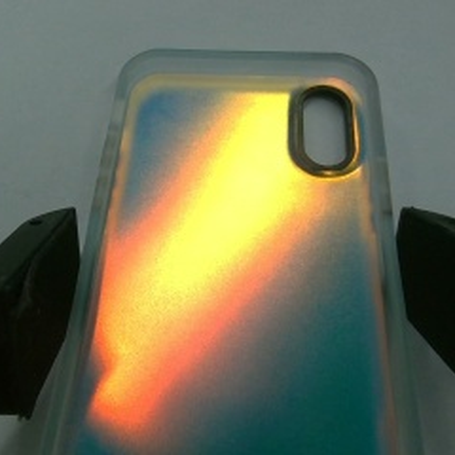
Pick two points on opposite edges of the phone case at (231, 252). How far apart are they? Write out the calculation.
True span ≈ 6.7 cm
Edges: (84, 252), (393, 252)
Span in pixels = 393 - 84 = 309 px
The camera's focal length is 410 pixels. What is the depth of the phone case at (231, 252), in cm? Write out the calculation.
Depth = focal length · true span / span in pixels = 410 · 6.7 / 309 = 8.9 cm
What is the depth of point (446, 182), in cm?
11.4
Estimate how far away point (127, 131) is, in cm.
10.1
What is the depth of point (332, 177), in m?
0.093
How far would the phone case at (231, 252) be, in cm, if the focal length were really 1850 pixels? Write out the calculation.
Depth = focal length · true span / span in pixels = 1850 · 6.7 / 309 = 40.1 cm
